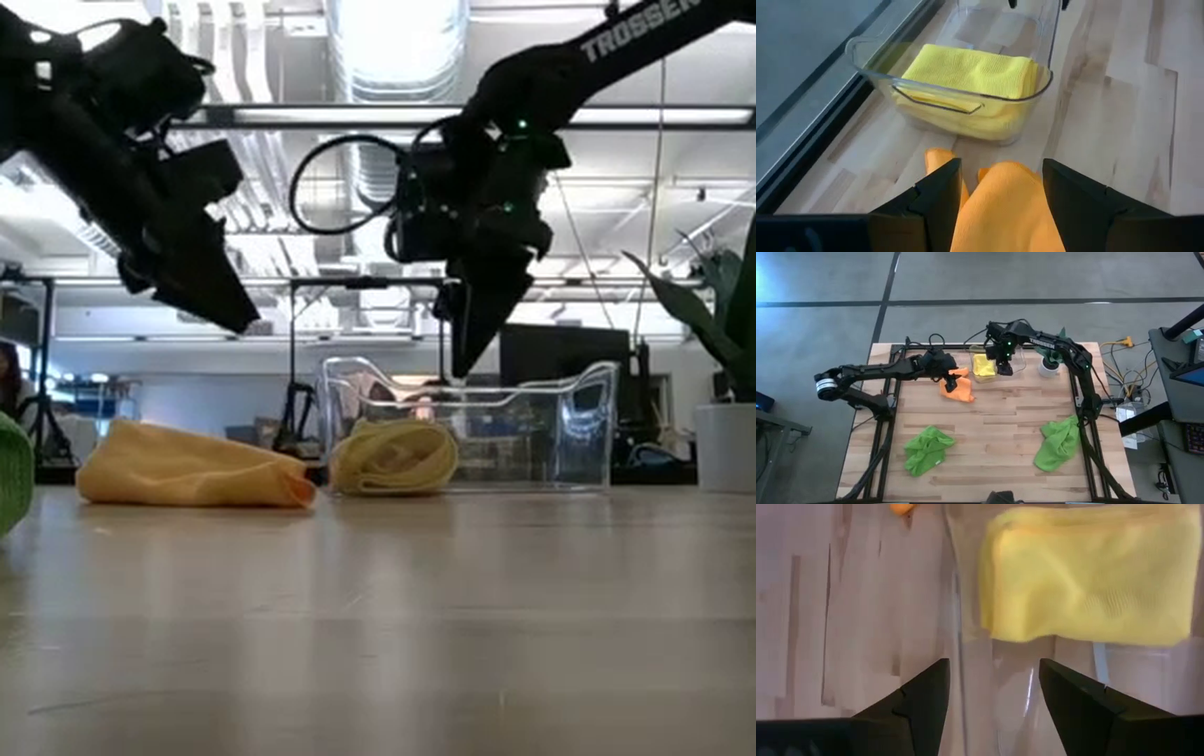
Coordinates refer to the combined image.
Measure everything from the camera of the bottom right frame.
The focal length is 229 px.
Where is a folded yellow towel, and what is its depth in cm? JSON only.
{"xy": [1085, 570], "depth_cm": 15.1}
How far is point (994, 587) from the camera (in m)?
0.156
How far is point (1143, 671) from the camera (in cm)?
19.3
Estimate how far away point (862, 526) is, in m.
0.224
